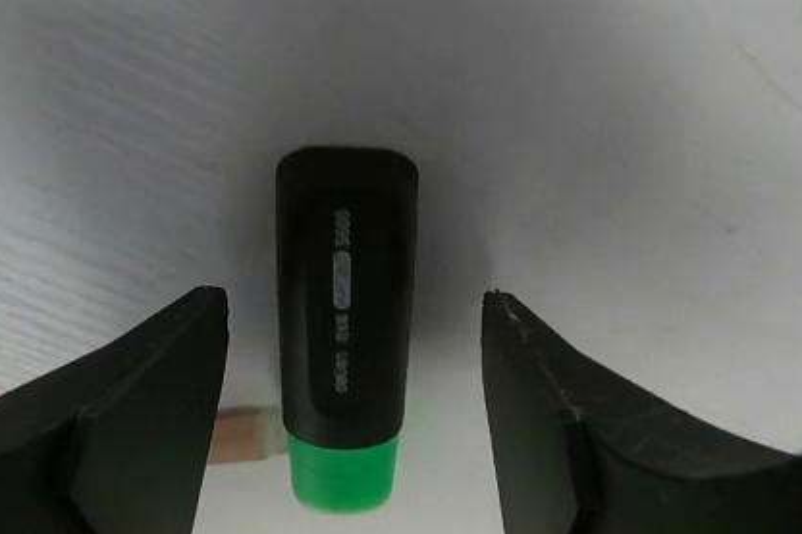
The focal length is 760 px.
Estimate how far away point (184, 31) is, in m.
0.117
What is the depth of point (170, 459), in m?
0.113
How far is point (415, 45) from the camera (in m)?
0.119
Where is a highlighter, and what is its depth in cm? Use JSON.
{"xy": [346, 199], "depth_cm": 12.7}
